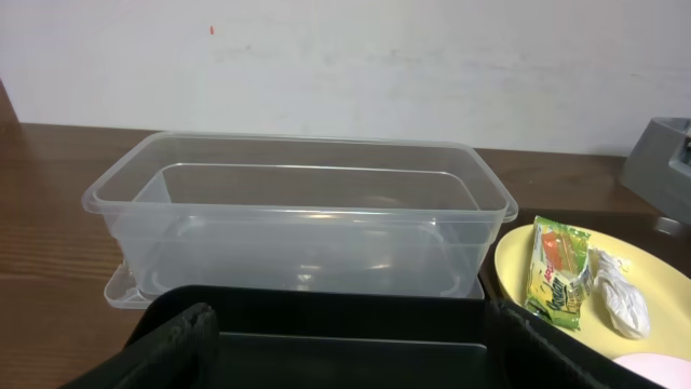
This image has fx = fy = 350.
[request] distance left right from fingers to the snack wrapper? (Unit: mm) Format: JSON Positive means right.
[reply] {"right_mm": 199}
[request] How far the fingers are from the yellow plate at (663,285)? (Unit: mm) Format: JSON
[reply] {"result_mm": 388}
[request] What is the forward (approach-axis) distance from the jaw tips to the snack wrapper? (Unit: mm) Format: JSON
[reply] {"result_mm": 188}
